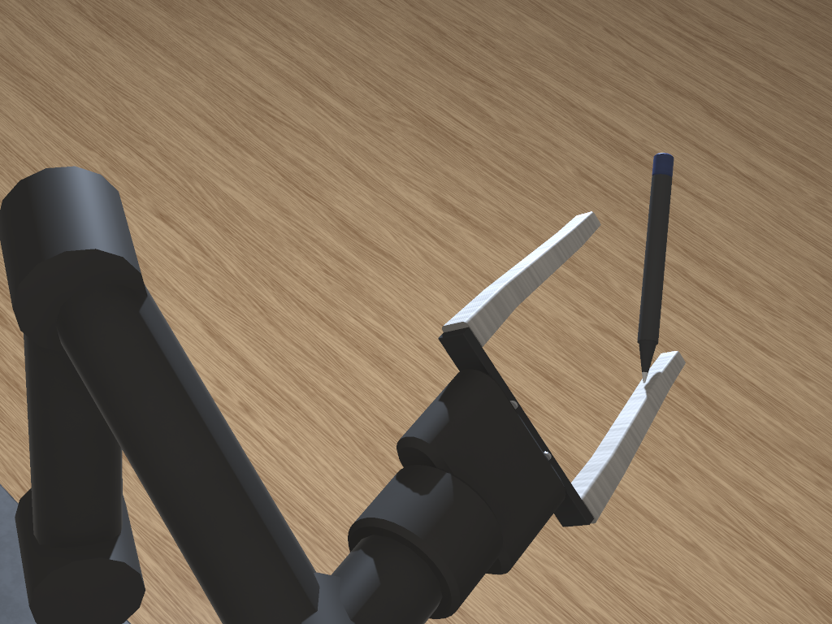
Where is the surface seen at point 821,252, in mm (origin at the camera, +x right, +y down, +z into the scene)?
(747, -110, 3197)

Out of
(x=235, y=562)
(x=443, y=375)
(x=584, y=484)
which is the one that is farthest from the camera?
(x=443, y=375)

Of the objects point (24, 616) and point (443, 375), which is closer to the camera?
point (24, 616)

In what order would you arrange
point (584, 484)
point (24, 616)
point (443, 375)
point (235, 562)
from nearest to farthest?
1. point (235, 562)
2. point (584, 484)
3. point (24, 616)
4. point (443, 375)

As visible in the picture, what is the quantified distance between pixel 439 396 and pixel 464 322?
3.9cm

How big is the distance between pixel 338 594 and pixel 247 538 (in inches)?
1.98

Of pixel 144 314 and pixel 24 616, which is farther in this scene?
pixel 24 616

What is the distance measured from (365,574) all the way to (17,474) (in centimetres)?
178.2

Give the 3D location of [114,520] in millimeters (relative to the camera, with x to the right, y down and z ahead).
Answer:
(-166, 115, 955)

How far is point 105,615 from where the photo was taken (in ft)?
3.196

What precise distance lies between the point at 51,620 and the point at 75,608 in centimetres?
1.5

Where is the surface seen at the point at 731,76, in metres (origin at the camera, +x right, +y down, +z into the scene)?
(0.669, -0.498, 3.672)

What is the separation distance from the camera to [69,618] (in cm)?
96.8

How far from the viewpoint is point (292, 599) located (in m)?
0.786

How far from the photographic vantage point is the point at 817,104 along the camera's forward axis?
3625 mm

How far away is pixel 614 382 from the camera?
283.0 cm

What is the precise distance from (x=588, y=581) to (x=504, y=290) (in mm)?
1631

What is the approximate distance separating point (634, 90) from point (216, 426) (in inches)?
112.56

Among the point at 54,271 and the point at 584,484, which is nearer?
the point at 54,271

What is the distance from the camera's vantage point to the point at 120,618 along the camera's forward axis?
3.214 feet

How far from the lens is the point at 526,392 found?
278.3 centimetres

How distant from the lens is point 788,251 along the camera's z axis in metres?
3.186

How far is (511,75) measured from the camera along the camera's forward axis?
3.562 metres
